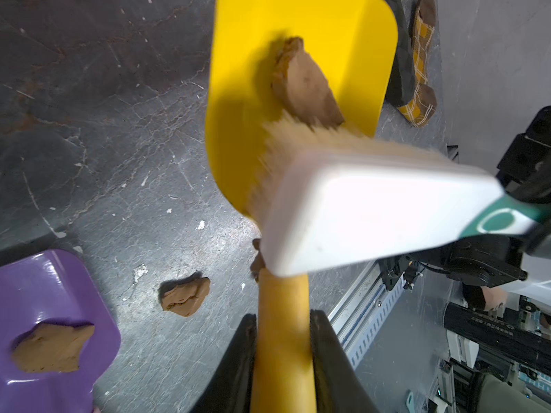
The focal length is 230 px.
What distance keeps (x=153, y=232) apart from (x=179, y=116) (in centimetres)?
8.3

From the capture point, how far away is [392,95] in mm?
320

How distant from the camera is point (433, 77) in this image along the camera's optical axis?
0.436 metres

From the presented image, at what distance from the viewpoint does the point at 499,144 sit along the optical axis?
50.5cm

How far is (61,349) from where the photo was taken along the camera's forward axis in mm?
141

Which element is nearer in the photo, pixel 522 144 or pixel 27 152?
pixel 27 152

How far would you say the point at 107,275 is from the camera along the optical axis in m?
0.159

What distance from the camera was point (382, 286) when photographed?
0.391m

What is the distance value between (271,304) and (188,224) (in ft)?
0.442

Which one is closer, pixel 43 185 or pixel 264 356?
pixel 264 356

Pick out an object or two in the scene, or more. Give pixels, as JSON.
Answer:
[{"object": "yellow trowel", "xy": [240, 90]}]

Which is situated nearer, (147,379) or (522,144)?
(522,144)

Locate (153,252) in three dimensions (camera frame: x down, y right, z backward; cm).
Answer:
(3.1, -8.9, -17.4)

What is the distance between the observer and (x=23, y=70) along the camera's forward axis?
0.411 ft

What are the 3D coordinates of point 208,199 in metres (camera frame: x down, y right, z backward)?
(-0.006, -0.055, -0.193)

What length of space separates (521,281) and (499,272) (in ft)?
0.088

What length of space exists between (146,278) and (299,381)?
0.149 meters

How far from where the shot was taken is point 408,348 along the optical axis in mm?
489
